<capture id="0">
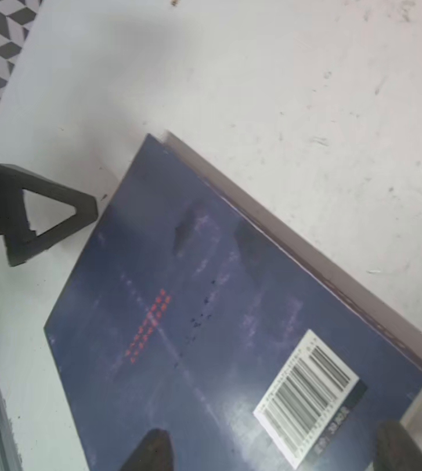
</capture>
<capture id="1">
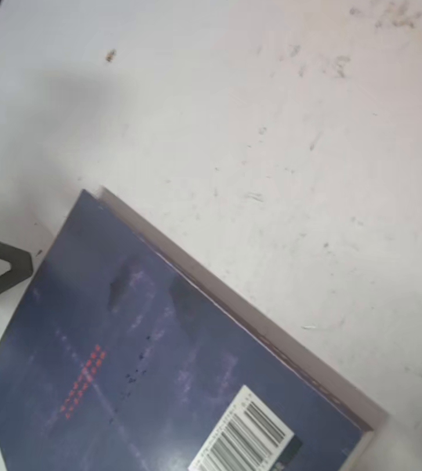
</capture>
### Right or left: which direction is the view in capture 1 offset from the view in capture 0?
right

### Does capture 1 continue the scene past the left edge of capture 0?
no

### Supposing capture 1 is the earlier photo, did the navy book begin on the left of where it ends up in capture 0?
yes

